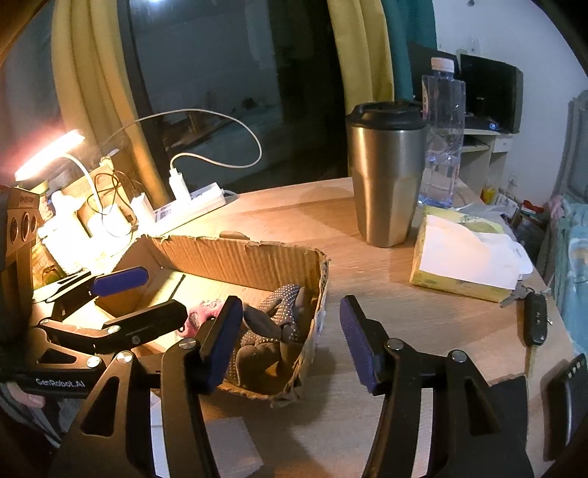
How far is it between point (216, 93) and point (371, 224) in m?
0.708

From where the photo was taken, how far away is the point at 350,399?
0.491ft

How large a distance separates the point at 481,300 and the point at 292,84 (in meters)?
0.859

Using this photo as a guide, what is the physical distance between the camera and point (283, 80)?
692 mm

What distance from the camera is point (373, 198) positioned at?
235 mm

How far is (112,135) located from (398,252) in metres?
0.648

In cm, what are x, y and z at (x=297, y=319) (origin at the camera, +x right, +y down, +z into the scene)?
(0.6, 6.7, 18.4)

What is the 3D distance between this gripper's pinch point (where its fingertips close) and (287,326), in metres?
0.056

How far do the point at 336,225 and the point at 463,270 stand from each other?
0.192m

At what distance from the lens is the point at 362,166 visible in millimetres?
220

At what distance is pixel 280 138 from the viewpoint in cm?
83.3

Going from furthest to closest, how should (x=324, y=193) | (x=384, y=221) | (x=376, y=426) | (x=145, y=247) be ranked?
(x=324, y=193)
(x=145, y=247)
(x=384, y=221)
(x=376, y=426)

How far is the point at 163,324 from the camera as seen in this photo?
0.110m

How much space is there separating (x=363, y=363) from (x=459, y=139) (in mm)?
304

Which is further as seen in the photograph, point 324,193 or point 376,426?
point 324,193

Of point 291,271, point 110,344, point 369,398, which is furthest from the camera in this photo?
point 291,271

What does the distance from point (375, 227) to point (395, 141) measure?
110 mm

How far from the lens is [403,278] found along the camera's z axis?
23.1 centimetres

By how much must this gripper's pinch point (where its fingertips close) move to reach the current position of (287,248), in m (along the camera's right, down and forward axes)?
(-0.004, -0.029, 0.073)

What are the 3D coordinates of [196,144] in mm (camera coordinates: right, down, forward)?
(-315, -318, 660)

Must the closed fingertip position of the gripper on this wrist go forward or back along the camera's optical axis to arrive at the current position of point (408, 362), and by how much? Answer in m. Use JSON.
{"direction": "back", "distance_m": 0.068}

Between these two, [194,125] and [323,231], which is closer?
[323,231]

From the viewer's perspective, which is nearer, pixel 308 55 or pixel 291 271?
pixel 291 271

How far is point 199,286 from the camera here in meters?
0.270

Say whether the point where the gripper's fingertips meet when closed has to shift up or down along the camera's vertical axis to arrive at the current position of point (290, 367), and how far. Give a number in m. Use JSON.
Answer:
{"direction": "down", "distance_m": 0.072}

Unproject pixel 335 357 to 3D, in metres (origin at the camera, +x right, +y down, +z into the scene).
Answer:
(0.040, 0.105, 0.183)

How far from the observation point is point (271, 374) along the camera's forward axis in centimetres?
17.4
